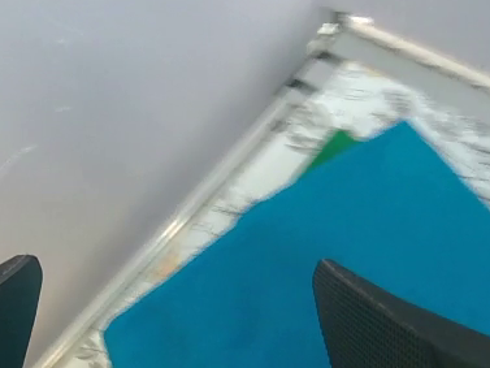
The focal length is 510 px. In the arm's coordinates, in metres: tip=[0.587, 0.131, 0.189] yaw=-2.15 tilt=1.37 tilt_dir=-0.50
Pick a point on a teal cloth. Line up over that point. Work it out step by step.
Teal cloth: at (220, 360)
Where the gripper would land: (275, 365)
Offset right in the image: about -0.032 m
Offset up in the image: about 0.004 m
Image right, in the arm's axes = (cos(yaw), sin(yaw)) = (cos(-2.15), sin(-2.15)) = (-0.547, -0.837)
Image up, in the arm's axes = (-sin(yaw), cos(yaw)) = (0.837, -0.547)
Move = offset right * image right + offset up * image up = -0.032 * (-0.547, -0.837) + 0.004 * (0.837, -0.547) = (0.021, 0.025) m
Goal = tip + move = (0.587, 0.131) + (0.021, 0.025) = (0.608, 0.156) m
Distance to move = sqrt(0.021^2 + 0.025^2) = 0.033 m
Already lined up (within 0.02 m)? 0.033 >= 0.02, so no
